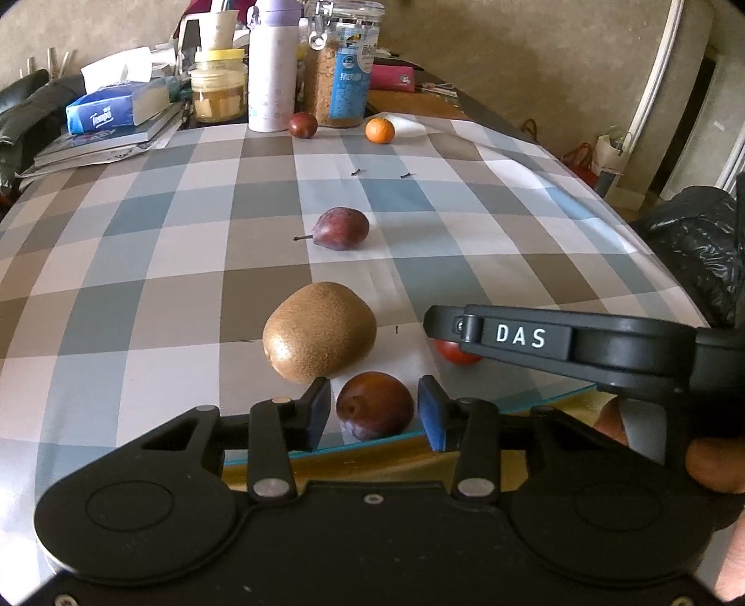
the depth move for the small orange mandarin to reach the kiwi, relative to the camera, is closer
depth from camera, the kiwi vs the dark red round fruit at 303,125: closer
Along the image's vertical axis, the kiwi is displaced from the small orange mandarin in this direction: down.
